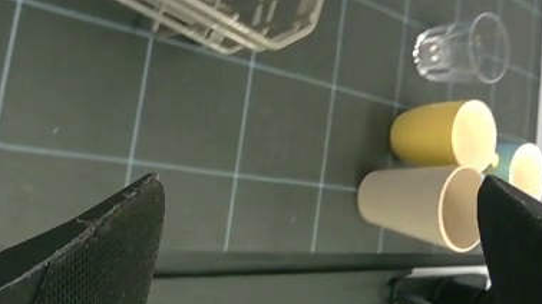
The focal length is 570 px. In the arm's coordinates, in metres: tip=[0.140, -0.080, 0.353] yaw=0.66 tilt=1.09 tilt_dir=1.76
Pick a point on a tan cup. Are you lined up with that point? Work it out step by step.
Tan cup: pixel (428, 205)
Spot straight below the gripper: (9, 153)
Offset right in the picture ≈ 0.344 m
Offset up in the picture ≈ -0.056 m
Picture right, in the arm's axes = (cos(yaw), sin(yaw)) = (cos(0.66), sin(0.66)) = (0.790, 0.613)
Picture up, in the arm's axes = (-sin(yaw), cos(yaw)) = (-0.613, 0.790)
Move = offset right · picture right + offset up · picture up = 0.344 · (0.790, 0.613) + (-0.056) · (-0.613, 0.790) = (0.306, 0.167) m
New position = tip + move = (0.140, -0.080) + (0.306, 0.167) = (0.446, 0.087) m
Distance to move = √(0.306² + 0.167²) = 0.349 m
Lined up (within 0.02 m)? 0.349 ≥ 0.02, so no
